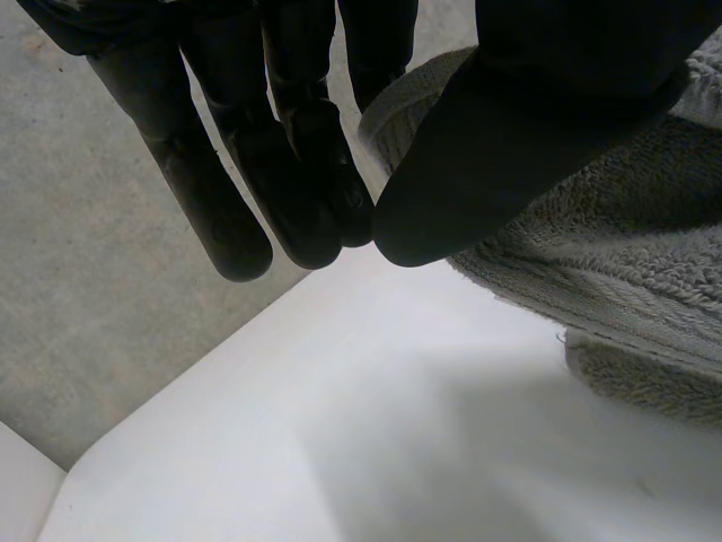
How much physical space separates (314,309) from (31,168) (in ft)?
1.196

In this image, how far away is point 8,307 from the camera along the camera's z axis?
1.718ft

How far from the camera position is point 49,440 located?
1.845ft

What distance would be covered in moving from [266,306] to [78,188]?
27.4 cm

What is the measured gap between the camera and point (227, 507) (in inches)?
12.26

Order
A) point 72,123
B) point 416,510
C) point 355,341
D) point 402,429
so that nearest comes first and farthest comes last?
point 416,510 < point 402,429 < point 355,341 < point 72,123

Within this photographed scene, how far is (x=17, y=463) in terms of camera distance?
1.650ft

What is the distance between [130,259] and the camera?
0.560 metres

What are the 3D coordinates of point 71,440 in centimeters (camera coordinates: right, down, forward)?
(-37.9, 21.7, 57.2)

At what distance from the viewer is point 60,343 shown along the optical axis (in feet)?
1.803

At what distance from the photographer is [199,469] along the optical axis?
37.4cm

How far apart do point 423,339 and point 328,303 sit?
7.52 inches

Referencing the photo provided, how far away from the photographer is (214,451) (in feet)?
1.260

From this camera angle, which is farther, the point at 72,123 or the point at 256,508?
the point at 72,123

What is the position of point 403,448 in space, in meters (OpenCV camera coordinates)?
(0.024, 0.103, 0.262)

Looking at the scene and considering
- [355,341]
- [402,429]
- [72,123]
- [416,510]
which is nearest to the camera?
[416,510]

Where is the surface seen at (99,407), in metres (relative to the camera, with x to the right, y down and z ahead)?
(-0.345, 0.174, 0.578)

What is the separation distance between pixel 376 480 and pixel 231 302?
41.6cm

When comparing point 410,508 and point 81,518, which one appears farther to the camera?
point 81,518

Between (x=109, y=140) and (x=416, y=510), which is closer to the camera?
(x=416, y=510)

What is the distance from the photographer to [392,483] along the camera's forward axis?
24.4cm

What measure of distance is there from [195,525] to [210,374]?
24.7 cm

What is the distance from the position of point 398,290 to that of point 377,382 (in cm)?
12.3
